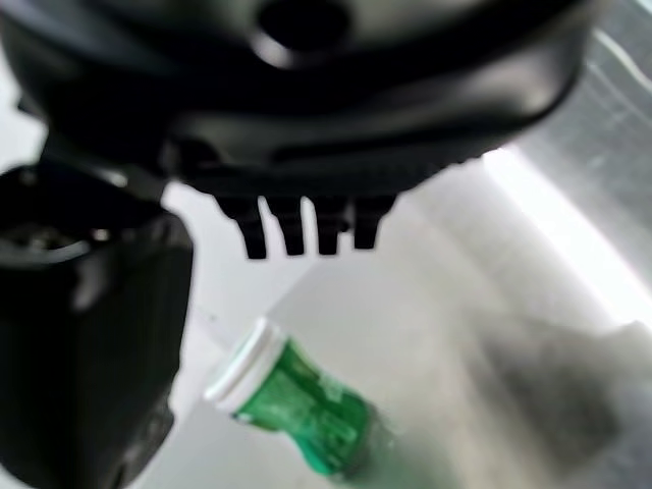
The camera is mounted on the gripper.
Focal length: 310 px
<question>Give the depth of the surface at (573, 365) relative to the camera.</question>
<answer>The range from the camera to the surface at (573, 365) is 0.120 m.</answer>
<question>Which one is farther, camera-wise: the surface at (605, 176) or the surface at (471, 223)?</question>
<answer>Between the surface at (605, 176) and the surface at (471, 223), the object deeper in the scene is the surface at (471, 223).</answer>
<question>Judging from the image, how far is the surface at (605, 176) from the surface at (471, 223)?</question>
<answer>From the surface at (605, 176) to the surface at (471, 223) it is 0.078 m.</answer>
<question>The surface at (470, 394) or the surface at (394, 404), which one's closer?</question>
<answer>Comparing the surface at (394, 404) and the surface at (470, 394), the smaller distance from the camera belongs to the surface at (470, 394).</answer>
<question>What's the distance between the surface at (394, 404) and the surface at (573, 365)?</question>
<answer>The vector from the surface at (394, 404) to the surface at (573, 365) has a length of 0.094 m.</answer>
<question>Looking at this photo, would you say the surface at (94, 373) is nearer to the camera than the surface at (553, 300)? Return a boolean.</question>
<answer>True</answer>
